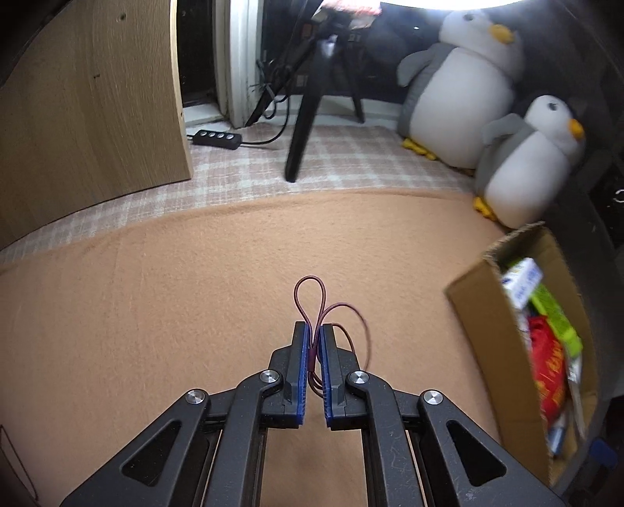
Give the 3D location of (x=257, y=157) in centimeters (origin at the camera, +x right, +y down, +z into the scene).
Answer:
(-6.6, -12.7, 25.7)

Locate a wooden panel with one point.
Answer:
(85,109)

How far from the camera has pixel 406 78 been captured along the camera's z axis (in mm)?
246

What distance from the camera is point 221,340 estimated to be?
0.16 metres

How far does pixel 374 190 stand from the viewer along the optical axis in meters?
0.25

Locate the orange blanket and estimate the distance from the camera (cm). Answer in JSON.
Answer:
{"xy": [175, 293], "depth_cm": 17.0}

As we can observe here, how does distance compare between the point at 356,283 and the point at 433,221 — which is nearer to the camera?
the point at 356,283

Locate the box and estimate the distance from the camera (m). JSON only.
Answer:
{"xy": [487, 339], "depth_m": 0.157}

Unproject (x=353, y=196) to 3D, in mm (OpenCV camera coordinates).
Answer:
(41, -72, 240)

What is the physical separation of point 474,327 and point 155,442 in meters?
0.23

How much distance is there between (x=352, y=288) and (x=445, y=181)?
0.754 feet

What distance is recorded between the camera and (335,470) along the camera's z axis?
12.4 centimetres

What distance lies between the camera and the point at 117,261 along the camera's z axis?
0.17 metres

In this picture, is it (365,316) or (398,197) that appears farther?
(398,197)

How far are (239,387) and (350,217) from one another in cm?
18.7

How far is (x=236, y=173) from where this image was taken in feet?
0.79

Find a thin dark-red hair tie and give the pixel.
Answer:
(309, 296)

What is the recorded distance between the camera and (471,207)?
268 millimetres

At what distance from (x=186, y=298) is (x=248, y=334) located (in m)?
0.06

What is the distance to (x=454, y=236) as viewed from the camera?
0.773ft

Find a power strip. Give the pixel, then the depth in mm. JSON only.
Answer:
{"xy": [217, 139], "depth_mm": 257}

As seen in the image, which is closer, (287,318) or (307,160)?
(287,318)
